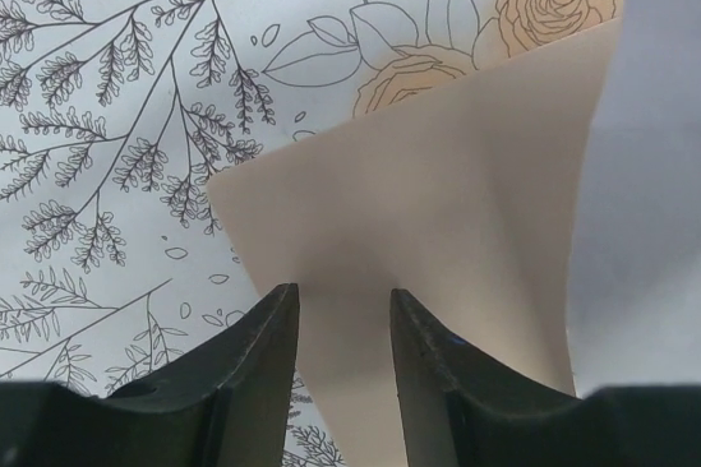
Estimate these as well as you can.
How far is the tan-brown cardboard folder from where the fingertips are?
0.04 metres
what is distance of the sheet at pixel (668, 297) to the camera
0.14 metres
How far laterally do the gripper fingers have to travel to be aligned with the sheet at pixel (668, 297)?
right by 0.09 metres
